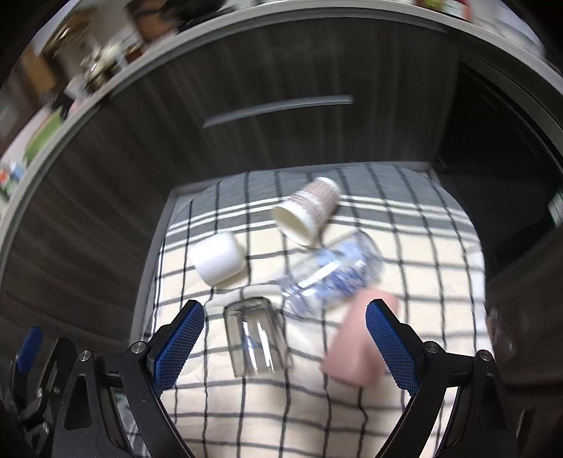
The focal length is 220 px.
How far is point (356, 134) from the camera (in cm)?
78.2
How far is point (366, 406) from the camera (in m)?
0.20
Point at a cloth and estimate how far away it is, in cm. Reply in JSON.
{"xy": [296, 412], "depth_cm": 21.8}
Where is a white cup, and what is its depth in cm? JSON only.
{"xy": [217, 258], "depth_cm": 28.7}
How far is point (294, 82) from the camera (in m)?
0.61
